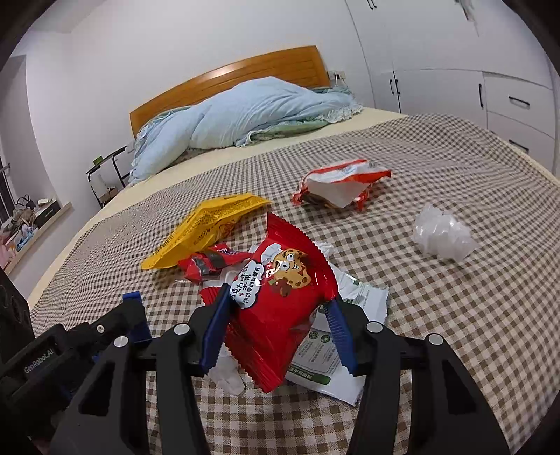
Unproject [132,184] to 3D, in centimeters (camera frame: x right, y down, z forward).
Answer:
(-96.8, -31.5, 116.6)

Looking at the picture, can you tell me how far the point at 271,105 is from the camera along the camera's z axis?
2.658ft

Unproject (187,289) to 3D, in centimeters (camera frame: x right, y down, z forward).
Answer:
(-10.9, 6.9, 23.6)

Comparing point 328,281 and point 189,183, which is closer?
point 328,281

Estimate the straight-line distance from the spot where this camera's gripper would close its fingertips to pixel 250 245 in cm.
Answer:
15.0

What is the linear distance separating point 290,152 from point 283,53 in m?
1.434

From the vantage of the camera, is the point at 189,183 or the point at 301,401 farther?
the point at 189,183

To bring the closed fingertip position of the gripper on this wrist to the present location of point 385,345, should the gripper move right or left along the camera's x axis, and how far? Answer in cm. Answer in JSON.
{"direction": "right", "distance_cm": 3.6}

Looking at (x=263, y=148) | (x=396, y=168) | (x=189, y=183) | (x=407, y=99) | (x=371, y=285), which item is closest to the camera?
(x=371, y=285)

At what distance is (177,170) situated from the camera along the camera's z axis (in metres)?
0.990

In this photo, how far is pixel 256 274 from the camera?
0.346 feet

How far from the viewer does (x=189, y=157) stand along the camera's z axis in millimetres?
1211

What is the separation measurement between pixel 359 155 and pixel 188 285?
0.424 m

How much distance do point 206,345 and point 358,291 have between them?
0.456ft

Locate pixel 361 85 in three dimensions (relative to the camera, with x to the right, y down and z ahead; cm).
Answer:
(74.9, -131.8, 151.5)

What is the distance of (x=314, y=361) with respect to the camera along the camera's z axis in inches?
5.25

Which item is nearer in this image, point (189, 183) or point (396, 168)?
point (396, 168)

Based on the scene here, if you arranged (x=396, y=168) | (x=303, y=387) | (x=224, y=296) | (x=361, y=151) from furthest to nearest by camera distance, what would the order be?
(x=361, y=151)
(x=396, y=168)
(x=303, y=387)
(x=224, y=296)

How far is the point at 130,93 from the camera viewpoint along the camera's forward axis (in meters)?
1.320

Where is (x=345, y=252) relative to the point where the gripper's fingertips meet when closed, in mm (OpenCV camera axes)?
(69, -15, 91)

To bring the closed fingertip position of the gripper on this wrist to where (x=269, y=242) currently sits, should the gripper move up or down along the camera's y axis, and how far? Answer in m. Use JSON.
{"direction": "up", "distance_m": 0.031}

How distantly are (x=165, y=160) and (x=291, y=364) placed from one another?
1347 mm

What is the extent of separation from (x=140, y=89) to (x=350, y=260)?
7.134 ft

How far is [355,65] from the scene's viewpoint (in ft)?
4.625

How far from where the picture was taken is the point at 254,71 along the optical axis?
1373mm

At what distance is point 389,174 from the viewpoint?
0.275 m

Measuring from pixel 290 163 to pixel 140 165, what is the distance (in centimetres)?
119.6
